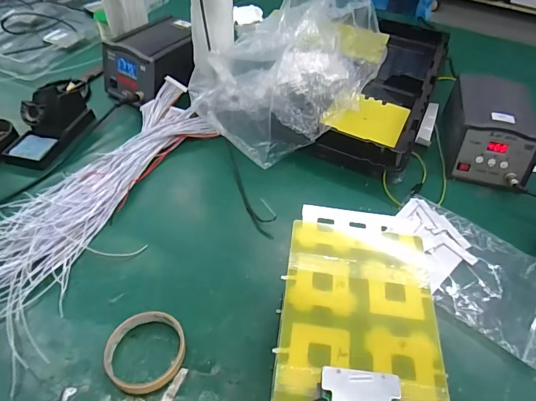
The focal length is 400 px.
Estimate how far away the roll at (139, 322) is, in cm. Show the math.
Endpoints: (144, 312), (144, 395)
Real size ~ 9.4 cm
Apparent size = 395 - 312 = 83 px
Distance from the camera = focal length * real size / apparent size = 400 * 9.4 / 83 = 45.3 cm
